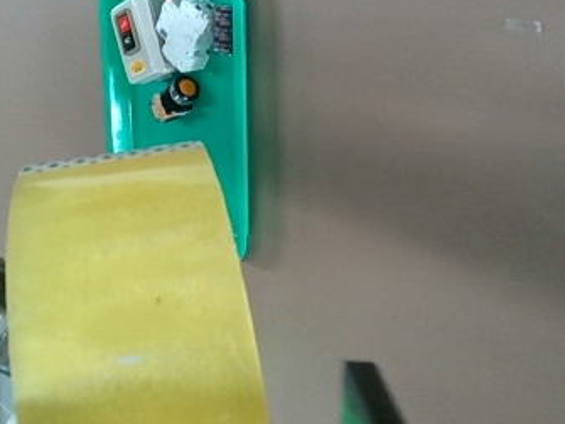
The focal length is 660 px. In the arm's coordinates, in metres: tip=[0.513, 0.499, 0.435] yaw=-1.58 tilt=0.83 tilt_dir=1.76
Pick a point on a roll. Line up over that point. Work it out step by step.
Roll: pixel (130, 326)
Going straight down, the gripper lands at: (173, 380)
Gap right in the image ≈ 0.003 m
Gap up in the image ≈ 0.022 m
Image right, in the arm's axes = (cos(yaw), sin(yaw)) = (cos(-1.58), sin(-1.58)) = (-0.009, -1.000)
Image up, in the arm's axes = (-sin(yaw), cos(yaw)) = (1.000, -0.009)
Move = gap right × image right + gap up × image up = 0.003 × (-0.009, -1.000) + 0.022 × (1.000, -0.009) = (0.022, -0.003) m
New position = tip + move = (0.513, 0.499) + (0.022, -0.003) = (0.535, 0.496) m
Length of the move = √(0.022² + (-0.003)²) = 0.022 m
Lined up before moving (within 0.02 m)? 0.022 ≥ 0.02, so no
